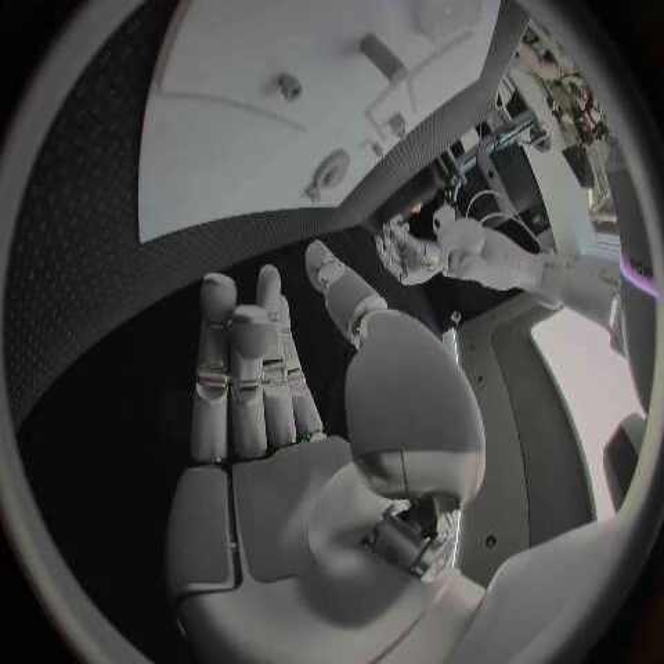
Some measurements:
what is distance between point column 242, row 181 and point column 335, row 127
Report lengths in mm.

Looks like 117 millimetres.

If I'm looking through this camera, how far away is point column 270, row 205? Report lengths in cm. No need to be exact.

It's roughly 23 centimetres from the lens.

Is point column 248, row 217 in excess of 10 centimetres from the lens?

yes

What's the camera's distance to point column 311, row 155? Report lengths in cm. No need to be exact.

Estimated at 19 centimetres.

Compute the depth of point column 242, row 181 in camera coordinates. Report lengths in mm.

Roughly 156 millimetres from the viewpoint.

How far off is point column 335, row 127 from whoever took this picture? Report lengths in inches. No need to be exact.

Around 7 inches.

